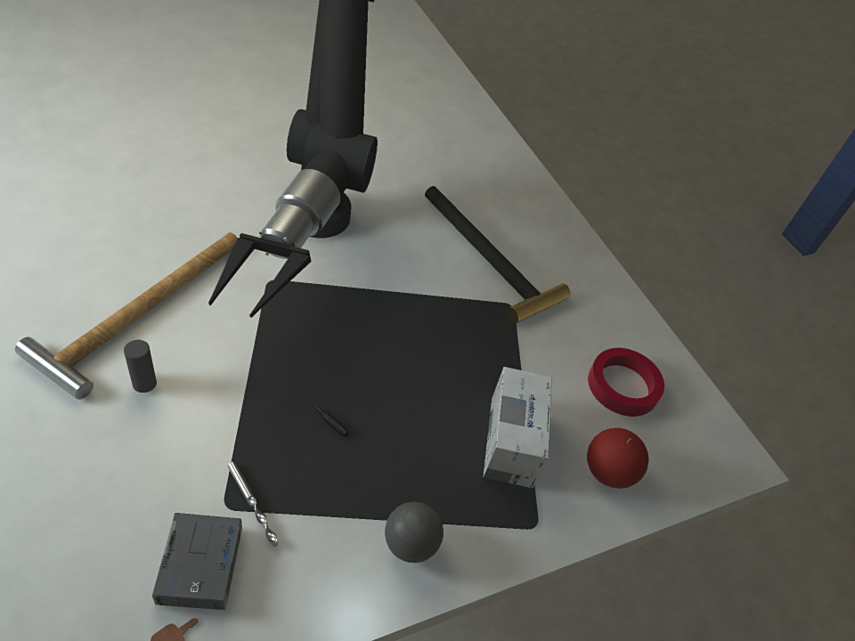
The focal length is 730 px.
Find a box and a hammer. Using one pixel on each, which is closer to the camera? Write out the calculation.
Box: at (198, 562), depth ~ 77.1 cm
Hammer: at (500, 263), depth ~ 115.4 cm
Compare the depths: 77.1 < 115.4
Closer: box
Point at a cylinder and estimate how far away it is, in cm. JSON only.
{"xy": [140, 366], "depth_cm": 88.7}
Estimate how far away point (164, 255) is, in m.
1.090
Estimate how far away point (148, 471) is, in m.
0.859
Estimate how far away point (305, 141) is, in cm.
104.7
